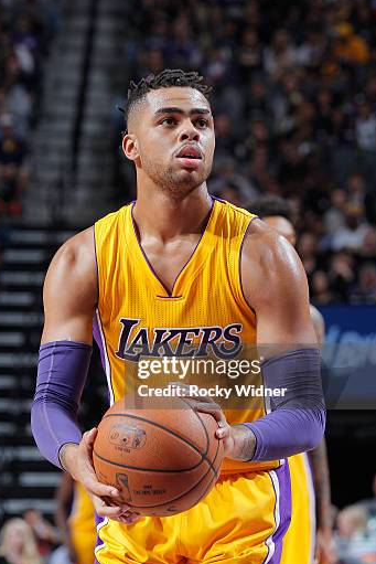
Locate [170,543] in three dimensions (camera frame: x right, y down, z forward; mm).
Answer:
(-53, 779, 6404)

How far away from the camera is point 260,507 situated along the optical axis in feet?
21.5

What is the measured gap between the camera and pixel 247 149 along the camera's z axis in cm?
2206

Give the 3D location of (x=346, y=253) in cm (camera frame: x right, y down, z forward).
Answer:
(143, -26, 1934)

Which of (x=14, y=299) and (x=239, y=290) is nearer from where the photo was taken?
(x=239, y=290)

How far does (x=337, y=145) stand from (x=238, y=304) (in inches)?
621

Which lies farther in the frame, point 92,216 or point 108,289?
point 92,216

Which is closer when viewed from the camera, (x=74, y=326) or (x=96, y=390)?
(x=74, y=326)

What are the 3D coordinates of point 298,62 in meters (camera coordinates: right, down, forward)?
(1.25, -2.48, 24.29)

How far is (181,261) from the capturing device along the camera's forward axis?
6.82 m

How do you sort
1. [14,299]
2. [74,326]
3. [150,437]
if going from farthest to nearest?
[14,299] → [74,326] → [150,437]

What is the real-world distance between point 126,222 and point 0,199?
15.2m

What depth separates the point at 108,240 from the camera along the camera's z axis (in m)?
6.98

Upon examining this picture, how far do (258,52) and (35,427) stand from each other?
18.0 m

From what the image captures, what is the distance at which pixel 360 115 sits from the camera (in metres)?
23.1

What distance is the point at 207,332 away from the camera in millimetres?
6655

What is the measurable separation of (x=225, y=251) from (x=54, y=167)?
1745 cm

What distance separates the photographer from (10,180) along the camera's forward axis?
22158 millimetres

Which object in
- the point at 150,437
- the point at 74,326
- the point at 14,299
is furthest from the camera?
the point at 14,299

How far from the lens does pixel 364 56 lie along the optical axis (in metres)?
24.8

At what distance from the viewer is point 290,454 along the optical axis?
618cm

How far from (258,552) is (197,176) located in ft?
3.86

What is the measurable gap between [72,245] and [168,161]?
50 cm
